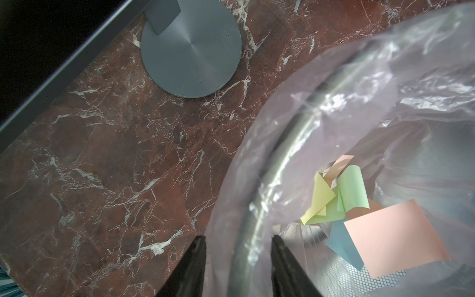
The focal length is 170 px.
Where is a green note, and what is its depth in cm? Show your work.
Pixel: (350, 183)
Edge pixels: (339, 191), (364, 185)
Apparent size = √((364 − 339)² + (191 − 185)²) = 26 px
Physical size ≈ 3.4 cm
Distance from the camera = focal length × physical size / apparent size = 170 × 3.4 / 26 = 22.2 cm
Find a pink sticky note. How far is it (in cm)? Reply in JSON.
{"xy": [396, 240], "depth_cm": 17.0}
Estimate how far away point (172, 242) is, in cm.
31.8
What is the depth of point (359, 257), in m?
0.221
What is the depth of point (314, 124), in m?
0.060
